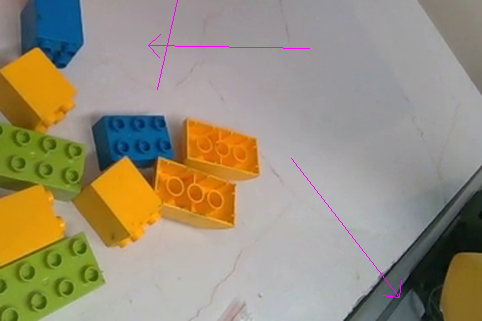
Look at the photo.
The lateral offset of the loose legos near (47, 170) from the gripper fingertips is 7.6 cm left.
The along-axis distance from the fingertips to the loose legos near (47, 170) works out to 18.1 cm.
